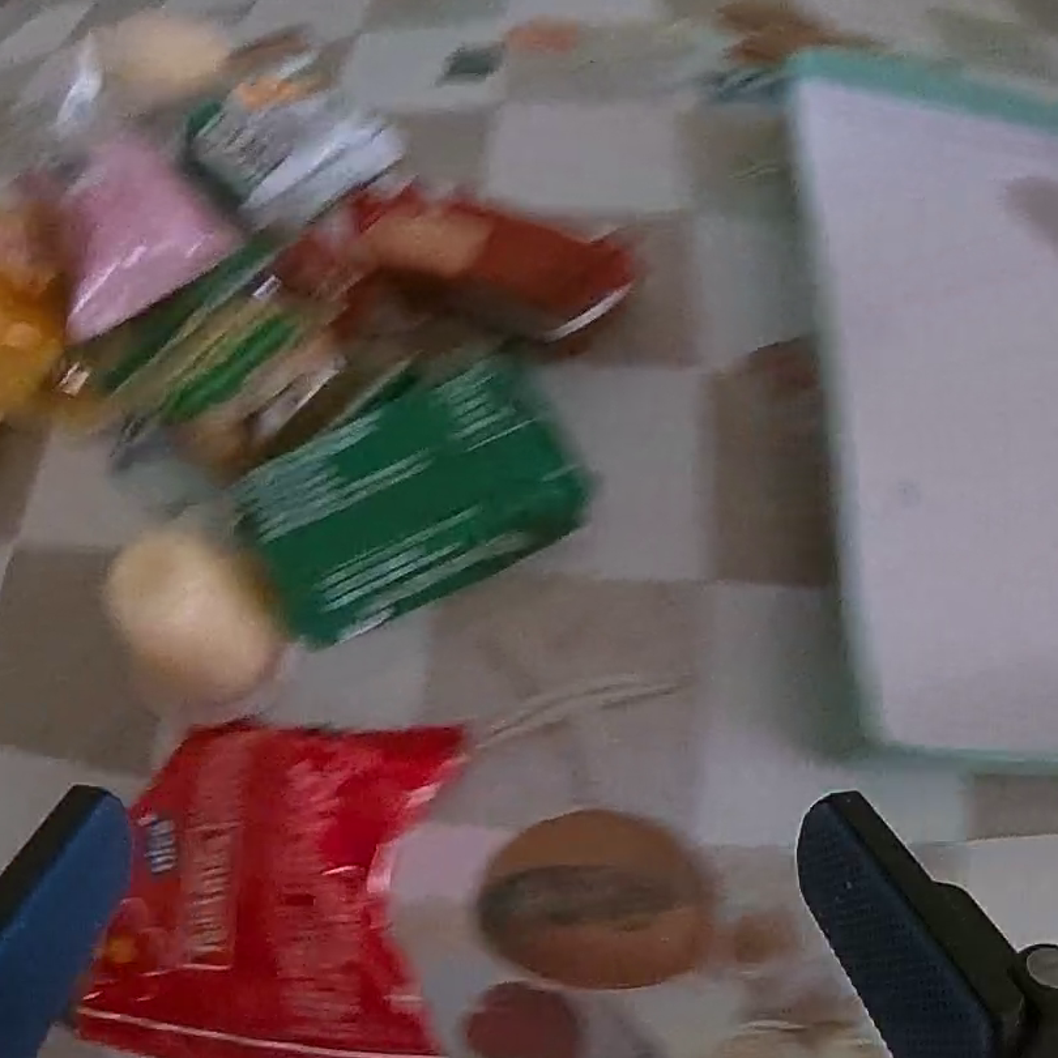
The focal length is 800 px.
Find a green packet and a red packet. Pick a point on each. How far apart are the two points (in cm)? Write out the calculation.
Green packet: at (447, 482), depth ≈ 18.0 cm
Red packet: at (251, 954), depth ≈ 12.7 cm
Offset across the image ≈ 9.4 cm
Depth offset = 18.0 - 12.7 = 5.3 cm
Straight-line distance = sqrt(offset across the image^2 + depth offset^2) = sqrt(9.4^2 + 5.3^2) = 10.8 cm
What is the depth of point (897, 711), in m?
0.166
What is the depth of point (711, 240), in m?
0.227
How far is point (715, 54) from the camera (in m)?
0.265
